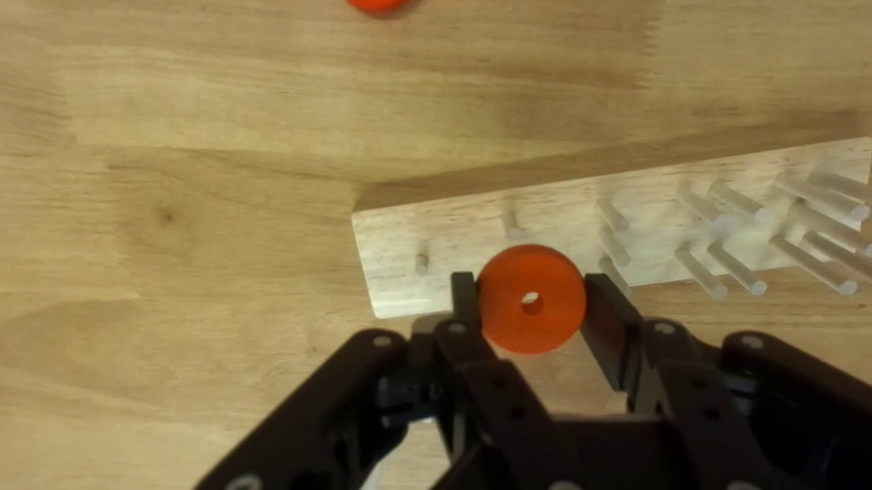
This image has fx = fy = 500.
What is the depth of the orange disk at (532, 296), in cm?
15.8
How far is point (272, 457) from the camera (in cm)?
8.3
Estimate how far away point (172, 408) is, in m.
0.269
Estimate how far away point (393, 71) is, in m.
0.203
